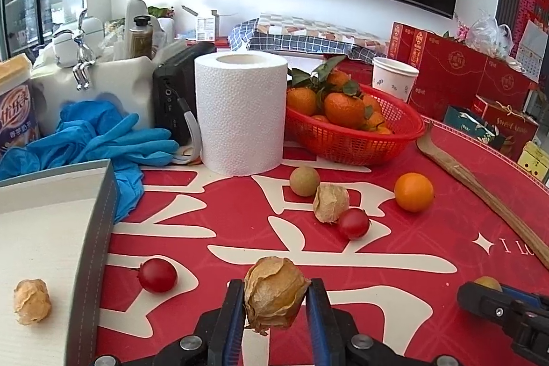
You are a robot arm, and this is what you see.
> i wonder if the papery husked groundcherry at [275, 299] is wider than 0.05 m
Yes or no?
no
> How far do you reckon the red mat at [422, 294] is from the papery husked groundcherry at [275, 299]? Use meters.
0.124 m
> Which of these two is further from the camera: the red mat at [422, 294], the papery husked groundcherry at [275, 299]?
the red mat
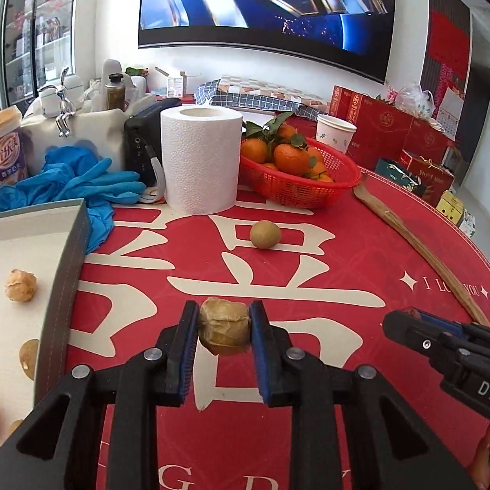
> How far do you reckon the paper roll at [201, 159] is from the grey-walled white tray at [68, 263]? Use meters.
0.141 m
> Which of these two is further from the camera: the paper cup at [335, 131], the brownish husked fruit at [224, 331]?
the paper cup
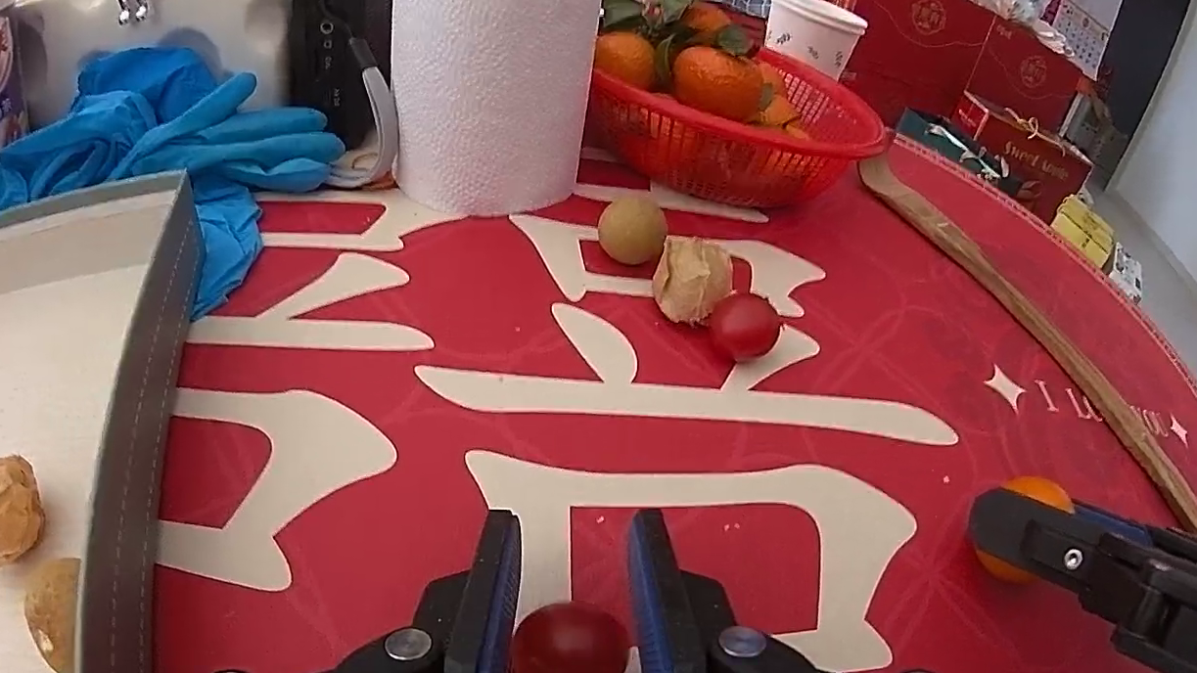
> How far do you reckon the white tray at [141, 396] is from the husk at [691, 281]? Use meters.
0.164 m
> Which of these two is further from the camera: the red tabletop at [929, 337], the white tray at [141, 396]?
the red tabletop
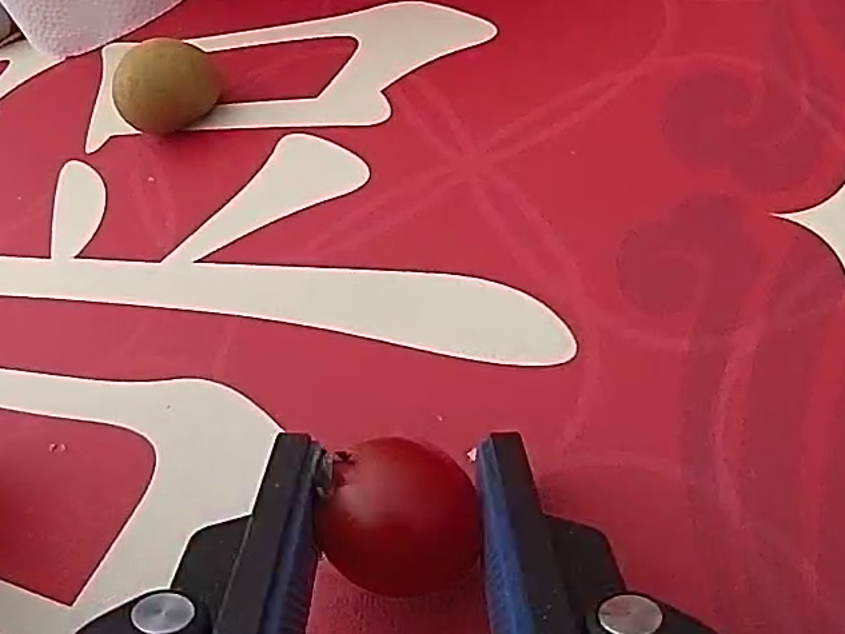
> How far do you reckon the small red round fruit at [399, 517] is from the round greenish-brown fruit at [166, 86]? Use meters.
0.132 m
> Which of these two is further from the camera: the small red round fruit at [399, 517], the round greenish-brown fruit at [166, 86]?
the round greenish-brown fruit
